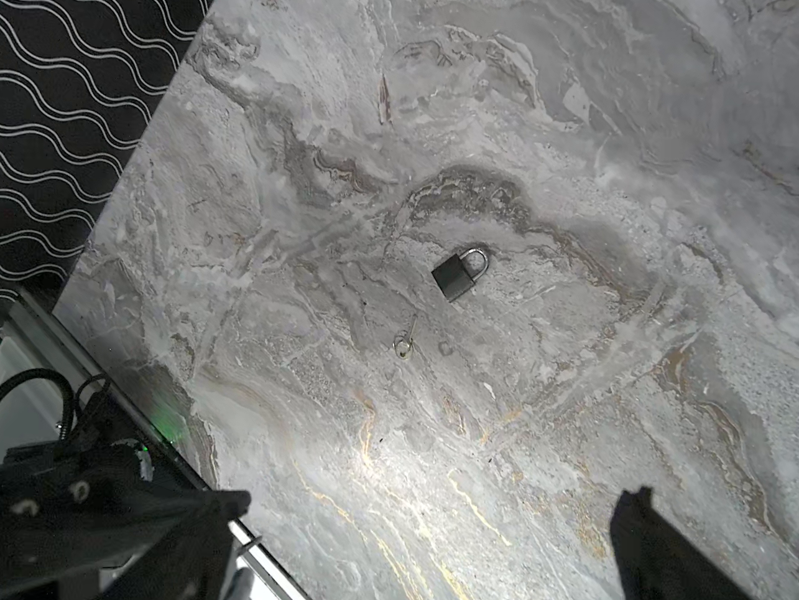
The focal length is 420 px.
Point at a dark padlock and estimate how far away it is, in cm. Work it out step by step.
Pixel: (456, 276)
Opposite edges: (439, 287), (487, 253)
Size in pixels = sqrt((487 - 439)^2 + (287 - 253)^2) = 59 px
True size ≈ 5.3 cm
Depth = focal length * true size / size in pixels = 420 * 5.3 / 59 = 37.7 cm
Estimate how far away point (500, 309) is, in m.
0.36
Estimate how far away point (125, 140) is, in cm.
58.2
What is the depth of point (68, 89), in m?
0.50
